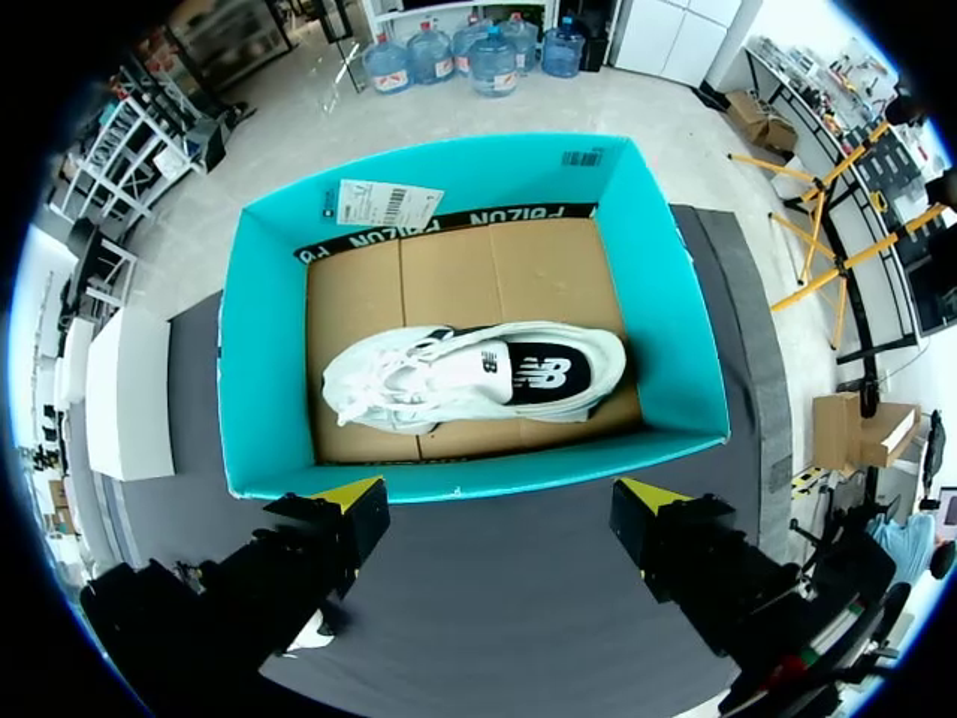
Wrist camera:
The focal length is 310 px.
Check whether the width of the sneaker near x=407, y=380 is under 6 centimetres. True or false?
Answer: False.
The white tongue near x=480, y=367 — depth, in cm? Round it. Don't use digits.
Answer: Twenty-five centimetres.
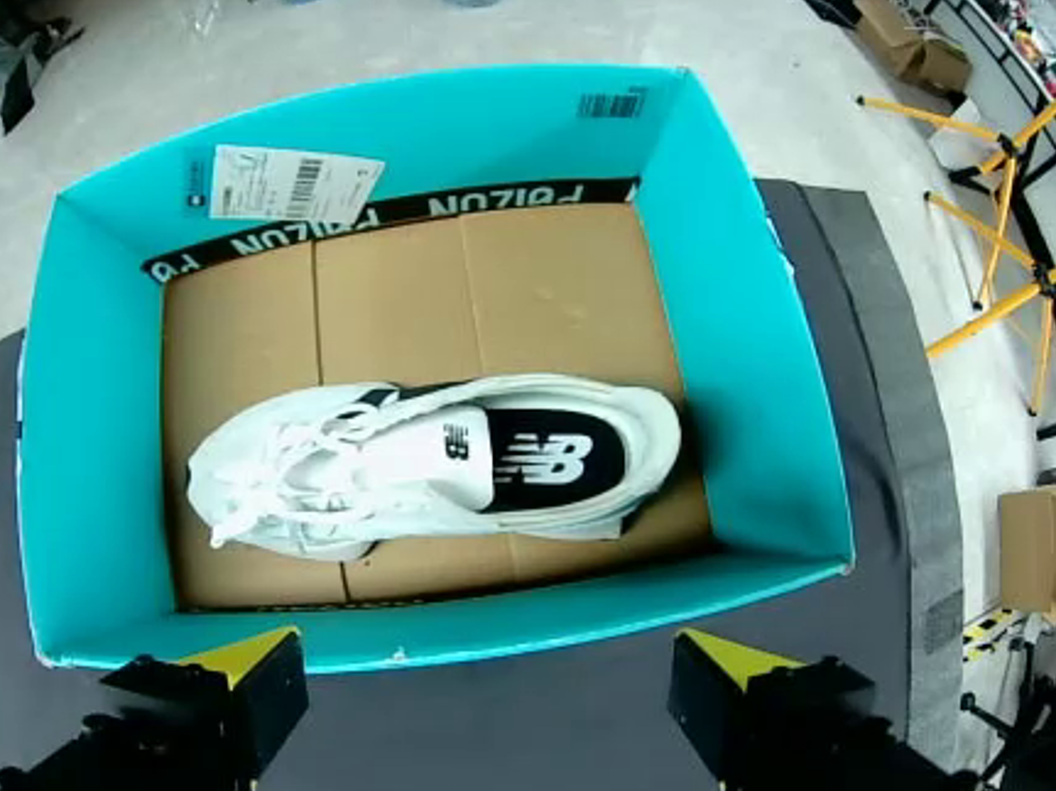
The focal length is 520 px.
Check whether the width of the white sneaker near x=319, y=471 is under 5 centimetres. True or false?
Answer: False.
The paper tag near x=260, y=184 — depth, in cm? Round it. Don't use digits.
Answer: Twenty-eight centimetres.
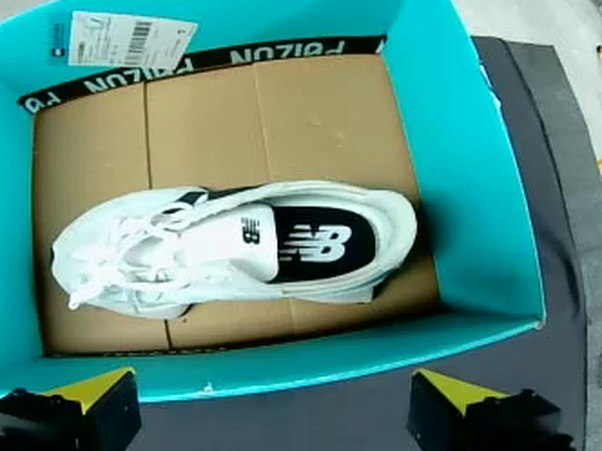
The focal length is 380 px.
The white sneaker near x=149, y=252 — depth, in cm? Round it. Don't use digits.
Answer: Twenty-six centimetres.
